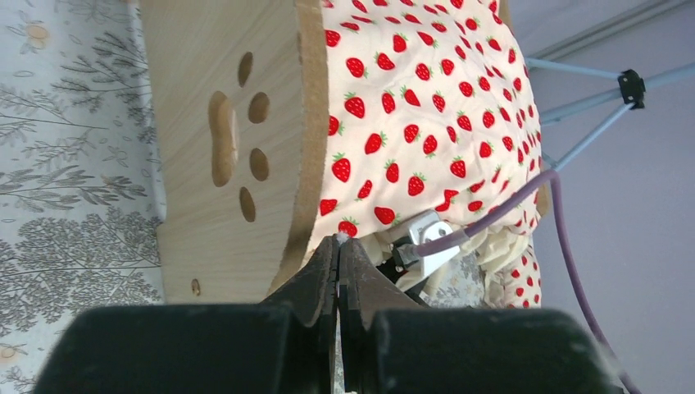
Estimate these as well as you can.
Measured from the camera, pixel column 338, row 93 is 25.0 cm away.
From the lens, pixel column 70, row 29 is about 30.0 cm away.
Between pixel column 188, row 127 and pixel column 405, row 230, the one closer to the camera is pixel column 188, row 127.
The vector from pixel column 405, row 230 to pixel column 529, row 331 has a length of 25.1 cm.
From the lens, pixel column 269, row 96 is about 14.4 cm away.
